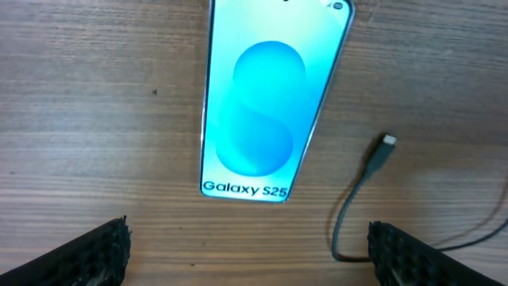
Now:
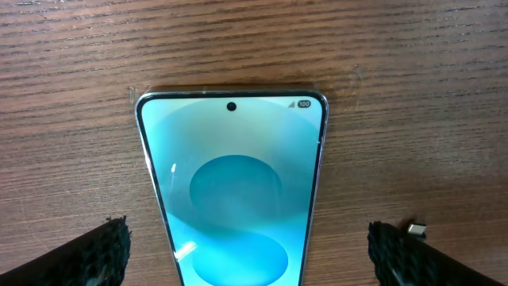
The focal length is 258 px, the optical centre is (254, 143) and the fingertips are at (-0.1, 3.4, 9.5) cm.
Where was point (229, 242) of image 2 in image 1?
[252, 126]
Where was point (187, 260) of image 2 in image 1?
[212, 140]
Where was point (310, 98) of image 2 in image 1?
[343, 1]
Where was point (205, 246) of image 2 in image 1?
[232, 126]
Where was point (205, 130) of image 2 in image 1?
[260, 15]
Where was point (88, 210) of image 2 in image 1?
[139, 80]
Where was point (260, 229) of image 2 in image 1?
[279, 116]
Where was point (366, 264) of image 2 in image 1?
[345, 170]
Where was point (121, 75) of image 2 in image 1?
out of view
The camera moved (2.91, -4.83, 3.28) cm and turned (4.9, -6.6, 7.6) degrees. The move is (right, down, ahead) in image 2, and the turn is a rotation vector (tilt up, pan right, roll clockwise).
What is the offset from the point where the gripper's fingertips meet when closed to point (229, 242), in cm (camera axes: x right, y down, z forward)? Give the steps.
Same point in image 1: (252, 126)
Lens distortion: small
Without the rotation = (252, 126) rotated by (-4.9, 6.6, -7.6) degrees = (281, 146)
Shift in y = 146 - 242 = -96 px
Pixels from centre = 146 - 143 = 3 px
Depth = (focal length * move down - pixels from centre * move ahead) / shift = (258 * (-4.83) - 3 * 3.28) / (-96) = (-1246.14 - 9.84) / (-96) = -1255.98 / (-96) = 13.1 cm
Right of the camera = (x - centre x) * depth / focal length = (229 - 254) * 13.1 / 258 = -1.3 cm
Down from the camera = (y - centre y) * depth / focal length = (242 - 143) * 13.1 / 258 = 5.0 cm
Offset = (right, down, depth) - fingertips = (-1.3, 5.0, 13.1) - (-0.1, 3.4, 9.5) = (-1.2, 1.6, 3.6) cm
Would closing now pinch that exact spot? no
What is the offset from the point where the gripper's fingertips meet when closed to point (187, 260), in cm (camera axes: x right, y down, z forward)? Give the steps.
Same point in image 1: (212, 140)
Lens distortion: small
Without the rotation = (212, 140) rotated by (-4.9, 6.6, -7.6) degrees = (243, 166)
Shift in y = 166 - 260 = -94 px
Pixels from centre = 166 - 143 = 23 px
Depth = (focal length * move down - pixels from centre * move ahead) / shift = (258 * (-4.83) - 23 * 3.28) / (-94) = (-1246.14 - 75.44) / (-94) = -1321.58 / (-94) = 14.1 cm
Right of the camera = (x - centre x) * depth / focal length = (187 - 254) * 14.1 / 258 = -3.7 cm
Down from the camera = (y - centre y) * depth / focal length = (260 - 143) * 14.1 / 258 = 6.4 cm
Offset = (right, down, depth) - fingertips = (-3.7, 6.4, 14.1) - (-0.1, 3.4, 9.5) = (-3.6, 3.0, 4.6) cm
Would closing now pinch that exact spot? no
